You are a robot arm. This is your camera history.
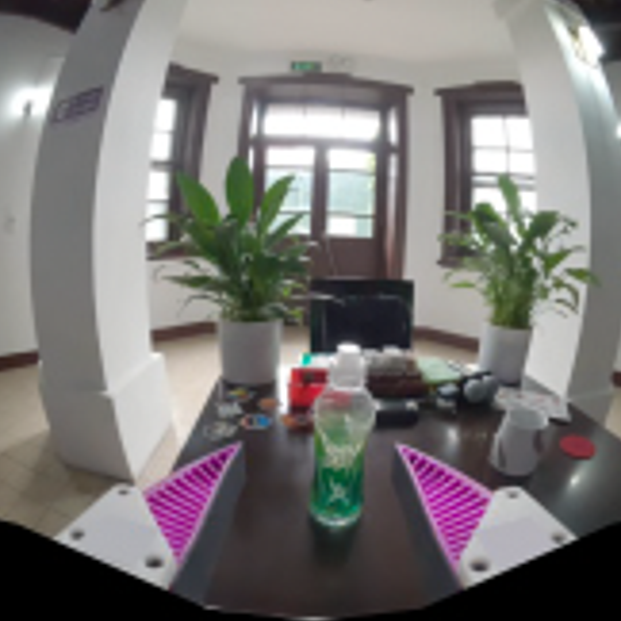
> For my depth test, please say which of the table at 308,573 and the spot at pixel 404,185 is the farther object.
the spot at pixel 404,185
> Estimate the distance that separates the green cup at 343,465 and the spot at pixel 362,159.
3.97 m
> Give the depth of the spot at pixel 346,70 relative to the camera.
3.11 m
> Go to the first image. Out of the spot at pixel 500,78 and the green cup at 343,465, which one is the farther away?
the spot at pixel 500,78
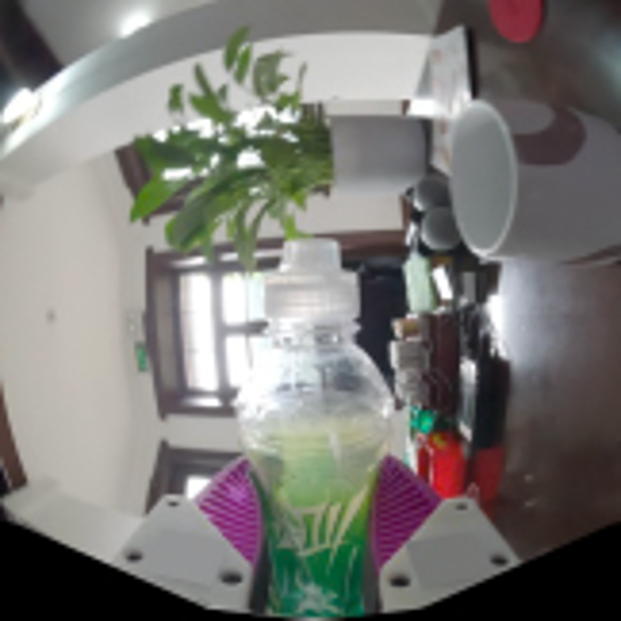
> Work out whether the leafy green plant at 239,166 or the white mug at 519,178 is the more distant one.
the leafy green plant
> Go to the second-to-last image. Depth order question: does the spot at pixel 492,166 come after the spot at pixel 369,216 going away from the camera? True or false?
false
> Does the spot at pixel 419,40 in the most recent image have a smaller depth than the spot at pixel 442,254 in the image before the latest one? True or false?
true
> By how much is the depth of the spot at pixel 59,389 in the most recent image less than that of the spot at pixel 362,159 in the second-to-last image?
1.49 m
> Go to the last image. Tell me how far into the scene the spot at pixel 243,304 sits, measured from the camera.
3.86 m
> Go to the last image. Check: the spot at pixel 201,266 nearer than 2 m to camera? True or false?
false
